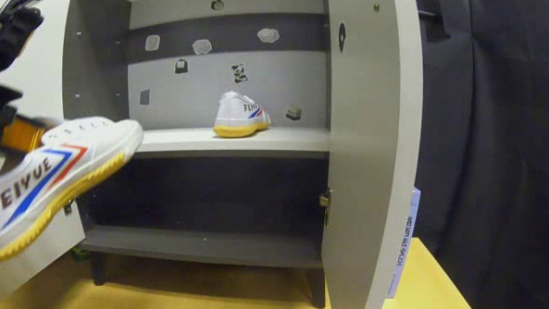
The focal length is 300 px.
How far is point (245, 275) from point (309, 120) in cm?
41.9

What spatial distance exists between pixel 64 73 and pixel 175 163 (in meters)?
0.387

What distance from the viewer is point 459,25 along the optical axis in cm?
80.6

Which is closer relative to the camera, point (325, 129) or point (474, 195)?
point (325, 129)

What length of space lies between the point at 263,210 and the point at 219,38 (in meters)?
0.477

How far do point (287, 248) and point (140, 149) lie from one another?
303 millimetres

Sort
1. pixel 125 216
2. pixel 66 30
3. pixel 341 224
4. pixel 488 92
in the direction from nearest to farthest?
pixel 341 224, pixel 66 30, pixel 125 216, pixel 488 92

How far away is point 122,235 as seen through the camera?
49.5cm

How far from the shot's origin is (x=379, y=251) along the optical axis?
17.8cm

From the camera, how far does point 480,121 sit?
846 mm

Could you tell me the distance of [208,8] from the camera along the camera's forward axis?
64.9 centimetres

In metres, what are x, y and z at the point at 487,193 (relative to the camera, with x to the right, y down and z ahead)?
(0.721, 0.105, 0.804)

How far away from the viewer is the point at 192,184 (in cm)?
73.4

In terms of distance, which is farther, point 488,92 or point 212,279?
point 488,92

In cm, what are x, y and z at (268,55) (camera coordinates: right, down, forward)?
(-1.2, -26.9, 66.4)

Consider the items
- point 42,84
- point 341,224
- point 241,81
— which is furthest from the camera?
point 241,81

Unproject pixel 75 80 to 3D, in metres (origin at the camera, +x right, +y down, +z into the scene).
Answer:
(-0.380, -0.190, 0.472)

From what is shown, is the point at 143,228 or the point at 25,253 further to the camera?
the point at 143,228

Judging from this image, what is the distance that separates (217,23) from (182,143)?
0.421m

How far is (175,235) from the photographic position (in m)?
0.507

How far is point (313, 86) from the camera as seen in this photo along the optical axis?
67.3 centimetres

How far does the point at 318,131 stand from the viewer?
0.571 metres

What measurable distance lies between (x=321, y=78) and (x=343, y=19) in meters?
0.373
